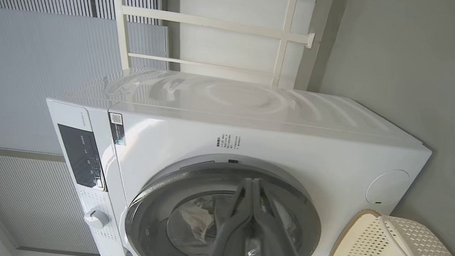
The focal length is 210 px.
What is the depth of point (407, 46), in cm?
54.9
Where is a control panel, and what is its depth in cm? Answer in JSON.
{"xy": [79, 156], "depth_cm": 42.6}
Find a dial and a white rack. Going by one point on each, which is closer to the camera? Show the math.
Dial: pixel (96, 218), depth: about 49.5 cm
White rack: pixel (218, 23), depth: about 95.7 cm
Compare the depths: 49.5 < 95.7
Closer: dial
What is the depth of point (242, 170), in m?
0.386
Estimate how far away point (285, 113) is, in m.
0.484
